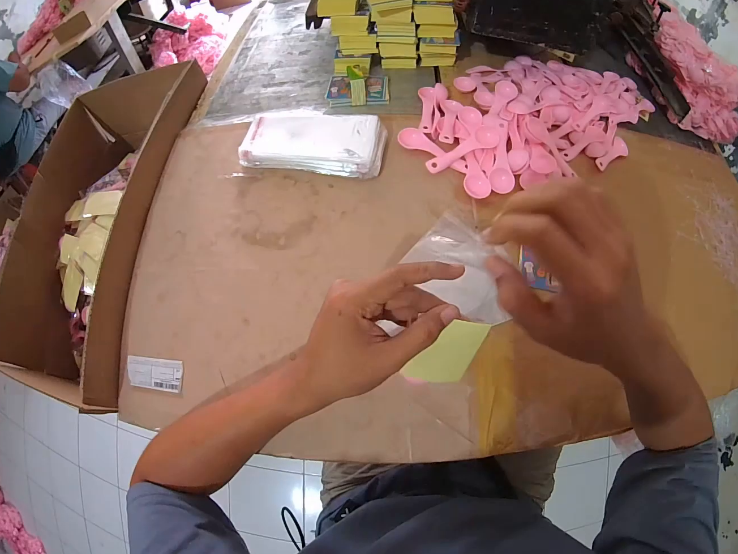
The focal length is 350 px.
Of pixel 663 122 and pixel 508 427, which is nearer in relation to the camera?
pixel 508 427

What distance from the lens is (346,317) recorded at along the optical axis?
0.238 metres

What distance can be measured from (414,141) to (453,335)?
0.284 metres

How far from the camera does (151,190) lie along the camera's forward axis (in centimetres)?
44.3

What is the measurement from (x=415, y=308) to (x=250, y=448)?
0.203 m

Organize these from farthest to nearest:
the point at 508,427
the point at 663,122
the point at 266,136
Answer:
the point at 663,122
the point at 266,136
the point at 508,427

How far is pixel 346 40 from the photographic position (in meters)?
0.467

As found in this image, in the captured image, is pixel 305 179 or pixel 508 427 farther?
pixel 305 179

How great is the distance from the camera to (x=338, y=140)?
41.8 centimetres

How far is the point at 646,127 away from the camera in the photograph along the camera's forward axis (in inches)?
18.71

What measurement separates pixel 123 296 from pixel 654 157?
34.60 inches

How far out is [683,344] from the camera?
1.144 feet

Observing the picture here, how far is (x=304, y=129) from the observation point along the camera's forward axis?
0.430 metres

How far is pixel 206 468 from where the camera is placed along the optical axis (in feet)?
0.909

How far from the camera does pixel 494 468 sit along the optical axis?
1.450ft

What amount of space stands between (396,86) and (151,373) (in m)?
0.553

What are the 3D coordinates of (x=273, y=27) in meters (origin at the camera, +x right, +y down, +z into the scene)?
(-0.221, -0.537, 0.597)

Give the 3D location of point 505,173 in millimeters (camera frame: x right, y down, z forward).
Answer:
(176, -133, 412)

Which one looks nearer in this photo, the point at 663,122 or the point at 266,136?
the point at 266,136

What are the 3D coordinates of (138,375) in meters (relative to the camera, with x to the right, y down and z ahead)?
(-0.293, 0.127, 0.359)

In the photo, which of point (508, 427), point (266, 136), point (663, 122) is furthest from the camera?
point (663, 122)

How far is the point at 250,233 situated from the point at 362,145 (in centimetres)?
17.8

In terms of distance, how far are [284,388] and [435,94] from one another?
45.7 cm
